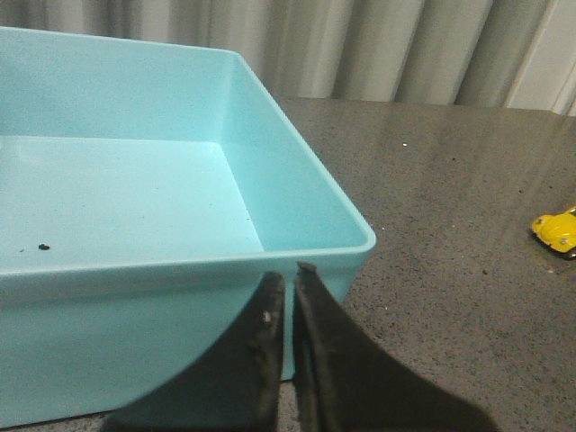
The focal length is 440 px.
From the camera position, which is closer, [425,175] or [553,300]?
[553,300]

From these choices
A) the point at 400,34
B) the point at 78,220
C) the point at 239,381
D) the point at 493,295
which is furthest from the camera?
the point at 400,34

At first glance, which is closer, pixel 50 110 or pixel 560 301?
pixel 560 301

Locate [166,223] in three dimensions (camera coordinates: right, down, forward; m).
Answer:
(-0.094, 0.020, 0.342)

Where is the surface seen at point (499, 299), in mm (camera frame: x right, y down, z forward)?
(169, 81, 360)

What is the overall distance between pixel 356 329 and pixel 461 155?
580 mm

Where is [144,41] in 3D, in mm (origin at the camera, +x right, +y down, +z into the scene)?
(-130, -141, 405)

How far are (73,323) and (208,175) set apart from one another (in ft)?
0.82

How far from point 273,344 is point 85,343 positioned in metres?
0.14

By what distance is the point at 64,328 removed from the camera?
6.81 inches

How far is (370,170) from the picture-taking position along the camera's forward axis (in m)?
0.51

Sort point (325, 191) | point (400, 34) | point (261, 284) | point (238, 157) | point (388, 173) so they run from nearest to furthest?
1. point (261, 284)
2. point (325, 191)
3. point (238, 157)
4. point (388, 173)
5. point (400, 34)

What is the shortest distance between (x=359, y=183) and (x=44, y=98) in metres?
0.31

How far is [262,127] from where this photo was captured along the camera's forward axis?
1.144 feet

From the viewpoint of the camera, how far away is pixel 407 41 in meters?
0.69

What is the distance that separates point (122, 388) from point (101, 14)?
0.49 m

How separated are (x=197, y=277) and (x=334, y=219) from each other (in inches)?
3.48

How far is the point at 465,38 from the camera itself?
2.420 feet

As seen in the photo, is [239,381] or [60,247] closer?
[239,381]

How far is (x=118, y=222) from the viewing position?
1.093 feet

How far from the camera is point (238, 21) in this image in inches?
24.05

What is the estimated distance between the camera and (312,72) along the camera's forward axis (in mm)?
685

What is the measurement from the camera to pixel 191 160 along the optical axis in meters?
0.43
